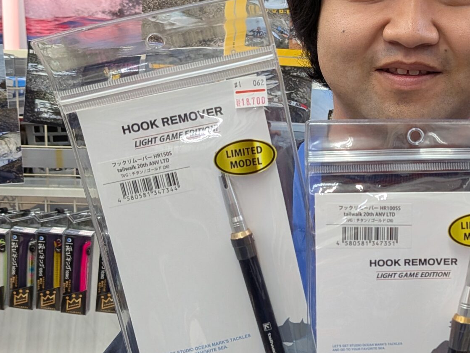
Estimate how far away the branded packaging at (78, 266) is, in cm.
108.0
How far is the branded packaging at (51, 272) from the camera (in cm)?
112.0
